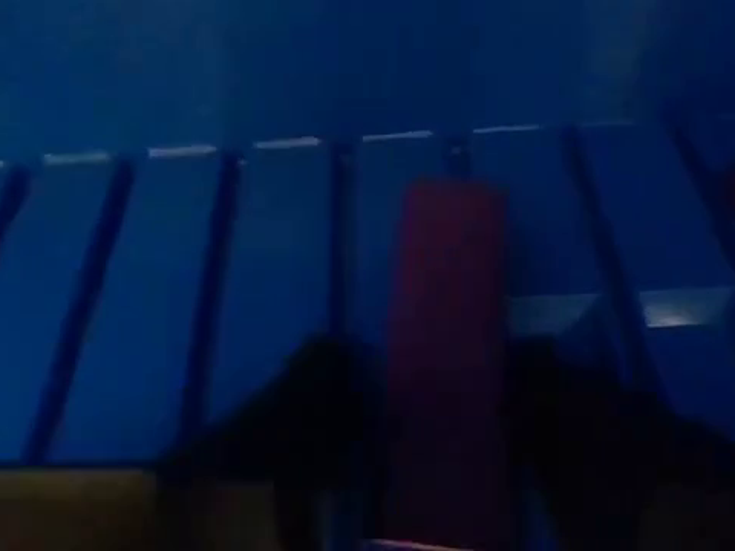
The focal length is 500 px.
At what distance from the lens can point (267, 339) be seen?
0.365ft

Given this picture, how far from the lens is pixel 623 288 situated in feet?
0.340

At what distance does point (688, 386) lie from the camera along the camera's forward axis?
3.69 inches

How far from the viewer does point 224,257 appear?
124 millimetres

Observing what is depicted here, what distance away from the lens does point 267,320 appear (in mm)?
114

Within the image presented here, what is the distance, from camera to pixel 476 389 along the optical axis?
0.089 m

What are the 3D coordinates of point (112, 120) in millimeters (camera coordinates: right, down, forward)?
(-67, -41, 132)

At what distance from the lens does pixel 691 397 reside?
3.66 inches

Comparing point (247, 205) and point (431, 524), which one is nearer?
point (431, 524)

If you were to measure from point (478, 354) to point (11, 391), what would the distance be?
0.098 meters

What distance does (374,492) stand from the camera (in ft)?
0.300

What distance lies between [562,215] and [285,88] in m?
0.075

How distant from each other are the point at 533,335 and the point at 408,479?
43mm

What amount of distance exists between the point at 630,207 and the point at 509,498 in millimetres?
73

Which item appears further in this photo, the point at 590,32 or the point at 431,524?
the point at 590,32

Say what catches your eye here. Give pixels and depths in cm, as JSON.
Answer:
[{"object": "dark reddish block", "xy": [443, 320], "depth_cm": 9.5}]

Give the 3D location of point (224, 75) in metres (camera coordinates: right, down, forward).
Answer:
(-0.035, -0.049, 0.122)
